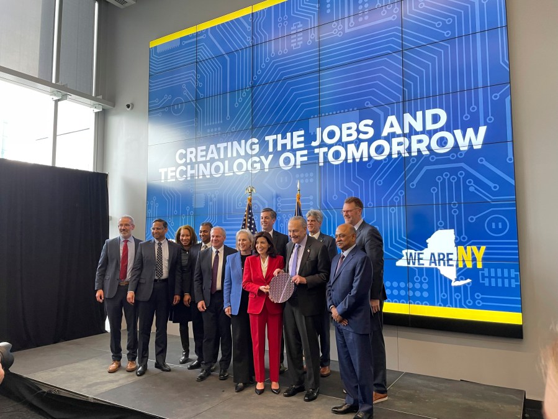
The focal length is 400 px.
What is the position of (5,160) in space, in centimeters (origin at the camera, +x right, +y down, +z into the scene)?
(-388, -69, 572)

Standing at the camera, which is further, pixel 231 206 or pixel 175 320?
pixel 231 206

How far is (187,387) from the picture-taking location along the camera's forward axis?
12.9 ft

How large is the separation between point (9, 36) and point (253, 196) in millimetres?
4552

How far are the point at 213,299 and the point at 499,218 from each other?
3037 mm

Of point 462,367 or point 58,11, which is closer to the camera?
point 462,367

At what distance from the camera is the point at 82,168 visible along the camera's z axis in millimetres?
7527

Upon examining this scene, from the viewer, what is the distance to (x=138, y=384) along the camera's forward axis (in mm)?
4016

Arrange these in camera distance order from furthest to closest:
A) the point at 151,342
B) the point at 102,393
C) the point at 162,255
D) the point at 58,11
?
1. the point at 58,11
2. the point at 151,342
3. the point at 162,255
4. the point at 102,393

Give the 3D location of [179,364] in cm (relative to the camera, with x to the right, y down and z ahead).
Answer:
(-117, 181, 470)

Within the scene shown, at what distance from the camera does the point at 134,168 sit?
726 cm

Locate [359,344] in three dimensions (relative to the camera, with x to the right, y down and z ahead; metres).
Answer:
(0.62, 1.04, 3.11)

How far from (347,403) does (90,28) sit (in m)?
7.77

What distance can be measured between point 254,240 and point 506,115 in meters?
2.87

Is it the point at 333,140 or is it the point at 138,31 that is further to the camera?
the point at 138,31

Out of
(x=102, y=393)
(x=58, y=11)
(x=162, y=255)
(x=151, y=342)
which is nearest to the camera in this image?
(x=102, y=393)

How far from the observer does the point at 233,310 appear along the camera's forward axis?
3869mm

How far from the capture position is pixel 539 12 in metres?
4.06

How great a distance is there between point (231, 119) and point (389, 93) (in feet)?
8.13

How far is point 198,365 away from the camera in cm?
456

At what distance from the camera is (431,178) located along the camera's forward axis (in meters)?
4.49

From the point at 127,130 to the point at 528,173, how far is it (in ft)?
20.9

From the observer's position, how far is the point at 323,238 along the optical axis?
4.30m
